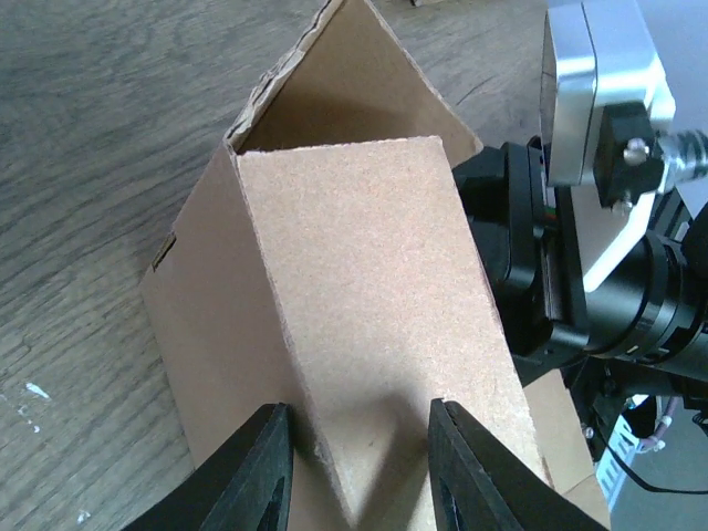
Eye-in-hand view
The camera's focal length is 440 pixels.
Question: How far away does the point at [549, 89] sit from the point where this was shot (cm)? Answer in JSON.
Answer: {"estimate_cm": 12.6}

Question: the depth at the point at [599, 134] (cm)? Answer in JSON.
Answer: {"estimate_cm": 11.6}

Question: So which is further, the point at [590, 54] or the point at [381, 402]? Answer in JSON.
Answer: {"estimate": "point at [590, 54]"}

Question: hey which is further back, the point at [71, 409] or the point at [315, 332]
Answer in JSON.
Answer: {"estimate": "point at [71, 409]"}

